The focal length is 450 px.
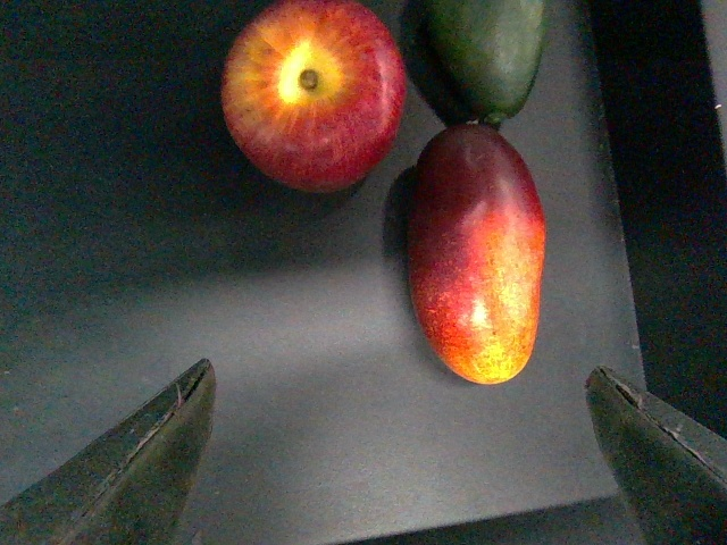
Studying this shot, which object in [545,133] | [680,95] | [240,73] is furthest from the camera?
[545,133]

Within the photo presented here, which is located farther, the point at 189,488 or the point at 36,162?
the point at 36,162

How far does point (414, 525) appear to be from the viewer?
0.746ft

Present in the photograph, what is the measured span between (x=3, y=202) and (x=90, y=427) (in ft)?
0.376

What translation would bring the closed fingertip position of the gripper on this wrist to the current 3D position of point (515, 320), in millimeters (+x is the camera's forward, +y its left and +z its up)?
(89, -55, 5)

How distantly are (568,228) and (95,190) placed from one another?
24.2 centimetres

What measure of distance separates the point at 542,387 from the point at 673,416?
0.166 m

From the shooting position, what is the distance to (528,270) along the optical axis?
0.190 m

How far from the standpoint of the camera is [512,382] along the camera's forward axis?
0.236 metres

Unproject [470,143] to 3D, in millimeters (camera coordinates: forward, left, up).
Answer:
(196, -46, 58)

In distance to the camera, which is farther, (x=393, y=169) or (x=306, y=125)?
(x=393, y=169)

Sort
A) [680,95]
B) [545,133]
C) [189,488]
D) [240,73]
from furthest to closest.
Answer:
1. [545,133]
2. [680,95]
3. [240,73]
4. [189,488]

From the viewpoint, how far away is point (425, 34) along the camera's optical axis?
0.237m

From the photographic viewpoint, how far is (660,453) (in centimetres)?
7.8

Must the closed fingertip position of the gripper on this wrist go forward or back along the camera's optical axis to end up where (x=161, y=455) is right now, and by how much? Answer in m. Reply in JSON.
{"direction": "back", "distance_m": 0.024}

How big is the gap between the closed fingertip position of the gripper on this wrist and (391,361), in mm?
131

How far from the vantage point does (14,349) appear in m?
0.211

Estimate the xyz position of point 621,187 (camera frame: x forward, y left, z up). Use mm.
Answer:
(243, -139, 49)

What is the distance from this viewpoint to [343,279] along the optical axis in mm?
229

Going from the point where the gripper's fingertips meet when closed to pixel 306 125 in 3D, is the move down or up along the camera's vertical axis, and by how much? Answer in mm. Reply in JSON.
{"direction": "up", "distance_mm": 80}

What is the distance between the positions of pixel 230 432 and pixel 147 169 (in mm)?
135

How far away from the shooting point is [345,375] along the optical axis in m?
0.227

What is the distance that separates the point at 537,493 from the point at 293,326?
0.507 feet

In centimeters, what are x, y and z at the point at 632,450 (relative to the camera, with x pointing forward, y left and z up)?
(8.5, -5.1, -3.3)

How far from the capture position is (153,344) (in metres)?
0.218

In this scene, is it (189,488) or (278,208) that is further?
(278,208)

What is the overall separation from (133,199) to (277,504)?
16.6 cm
